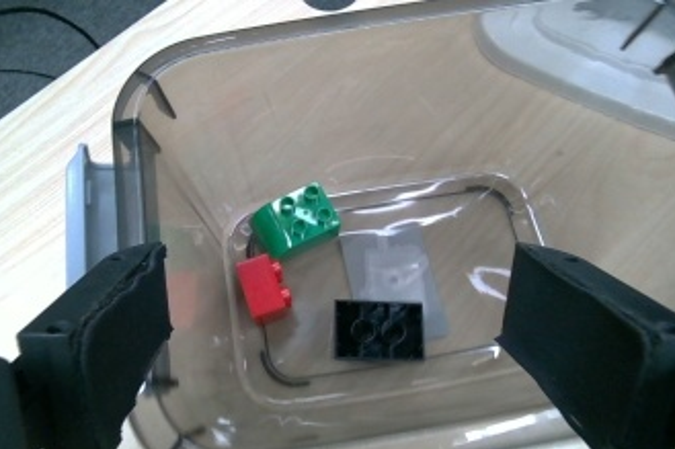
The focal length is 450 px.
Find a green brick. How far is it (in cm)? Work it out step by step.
Location: (294, 222)
Edge pixels: (259, 240), (332, 205)
Size in the image = sqrt((332 - 259)^2 + (240 - 205)^2) = 81 px
Real size: about 4.8 cm
Depth = focal length * real size / size in the image = 450 * 4.8 / 81 = 26.7 cm
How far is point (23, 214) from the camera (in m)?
0.296
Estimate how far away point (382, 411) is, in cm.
25.0
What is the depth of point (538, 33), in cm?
19.4
